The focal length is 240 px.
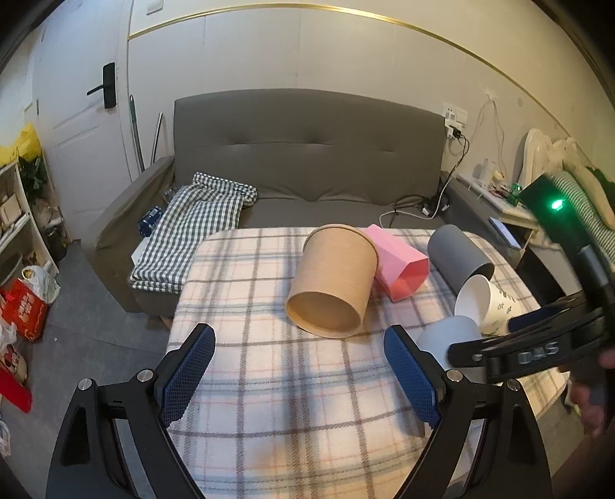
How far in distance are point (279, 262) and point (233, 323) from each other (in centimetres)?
11.1

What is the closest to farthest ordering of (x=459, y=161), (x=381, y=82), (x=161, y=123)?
1. (x=381, y=82)
2. (x=161, y=123)
3. (x=459, y=161)

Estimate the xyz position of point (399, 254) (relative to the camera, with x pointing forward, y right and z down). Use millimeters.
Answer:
(253, 114, -9)

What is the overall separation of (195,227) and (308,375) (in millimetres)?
587

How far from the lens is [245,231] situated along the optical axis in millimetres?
371

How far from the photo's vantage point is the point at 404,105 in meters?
0.735

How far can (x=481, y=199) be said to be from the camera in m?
0.861

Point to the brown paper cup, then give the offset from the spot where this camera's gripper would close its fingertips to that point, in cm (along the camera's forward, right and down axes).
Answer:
(333,282), offset (6.2, 2.8, -1.8)

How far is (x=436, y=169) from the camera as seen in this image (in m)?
0.863

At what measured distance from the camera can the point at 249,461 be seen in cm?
13.4

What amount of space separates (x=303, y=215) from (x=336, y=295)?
0.673m

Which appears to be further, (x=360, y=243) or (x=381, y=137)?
(x=381, y=137)

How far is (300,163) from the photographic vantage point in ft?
2.806

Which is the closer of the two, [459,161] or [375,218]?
[375,218]

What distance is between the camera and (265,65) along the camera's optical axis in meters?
0.698

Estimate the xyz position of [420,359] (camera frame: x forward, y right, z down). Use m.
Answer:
(0.078, 0.047, 0.038)

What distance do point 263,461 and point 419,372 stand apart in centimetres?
15.0

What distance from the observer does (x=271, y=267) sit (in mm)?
310
